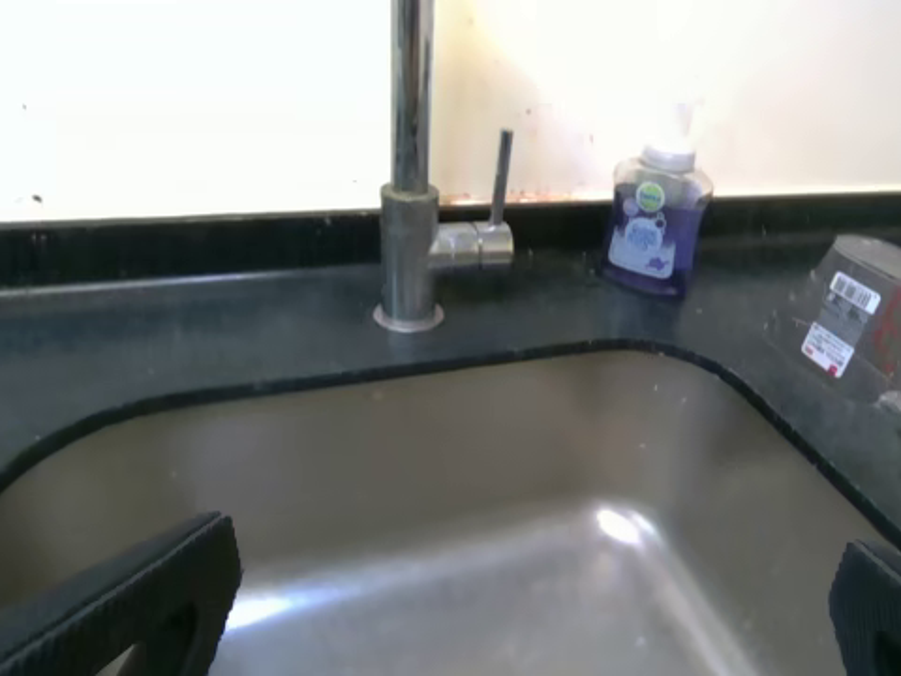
Input: Is the pointing axis of your fingers within 40 mm of the faucet near [406, 169]? Yes or no?
Output: No
Input: Tell me whether the jaws would still fall short of the faucet near [406, 169] once pushed 490 mm along their axis. Yes or no?
Output: No
